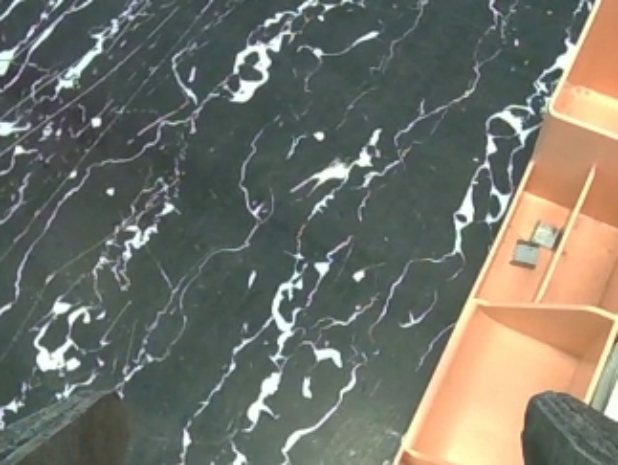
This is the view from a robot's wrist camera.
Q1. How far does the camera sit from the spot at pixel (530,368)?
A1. Around 358 mm.

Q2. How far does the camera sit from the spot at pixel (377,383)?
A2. Around 389 mm.

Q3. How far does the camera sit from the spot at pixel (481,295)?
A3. Around 385 mm.

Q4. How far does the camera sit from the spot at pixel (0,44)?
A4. Around 505 mm.

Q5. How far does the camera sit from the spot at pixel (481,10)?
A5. Around 475 mm.

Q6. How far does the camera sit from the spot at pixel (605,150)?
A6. Around 342 mm.

